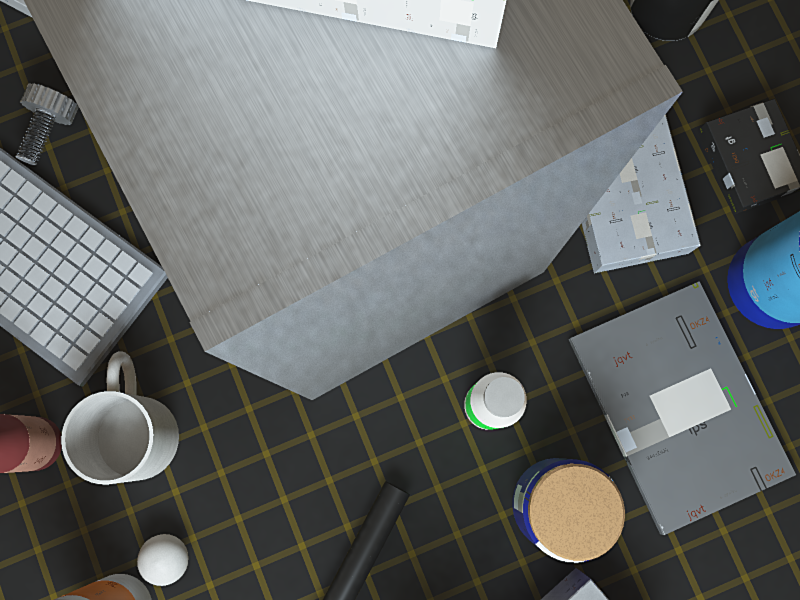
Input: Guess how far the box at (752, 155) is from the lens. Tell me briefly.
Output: Somewhere near 82.2 cm.
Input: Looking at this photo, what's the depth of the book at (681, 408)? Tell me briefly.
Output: About 80.2 cm.
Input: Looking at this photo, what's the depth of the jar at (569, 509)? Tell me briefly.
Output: Approximately 70.1 cm.
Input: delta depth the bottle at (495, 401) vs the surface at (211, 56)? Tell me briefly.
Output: Depth difference is 26.2 cm.
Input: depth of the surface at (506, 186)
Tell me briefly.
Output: Approximately 40.2 cm.
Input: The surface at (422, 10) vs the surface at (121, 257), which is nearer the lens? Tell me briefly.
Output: Going with the surface at (422, 10).
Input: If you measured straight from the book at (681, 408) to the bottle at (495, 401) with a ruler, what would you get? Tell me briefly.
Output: 22.1 cm
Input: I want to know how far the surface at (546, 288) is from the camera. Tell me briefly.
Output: The surface at (546, 288) sits about 83.2 cm away.
